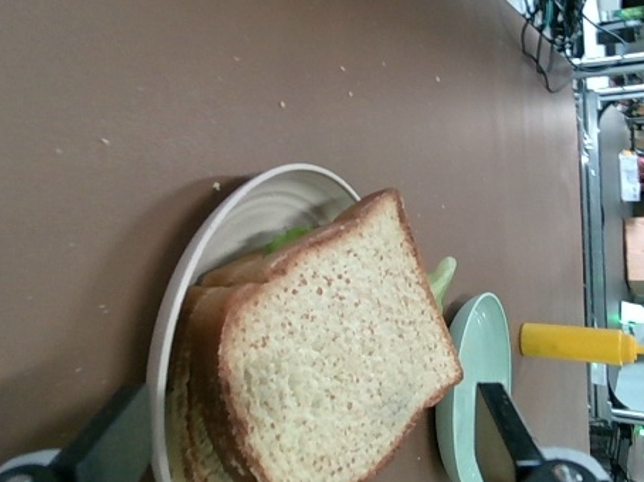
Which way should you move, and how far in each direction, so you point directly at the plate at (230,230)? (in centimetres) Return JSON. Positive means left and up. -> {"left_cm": 4.5, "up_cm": 3.3}
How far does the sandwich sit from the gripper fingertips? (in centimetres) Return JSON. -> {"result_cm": 7.8}
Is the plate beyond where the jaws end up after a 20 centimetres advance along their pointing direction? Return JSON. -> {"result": false}
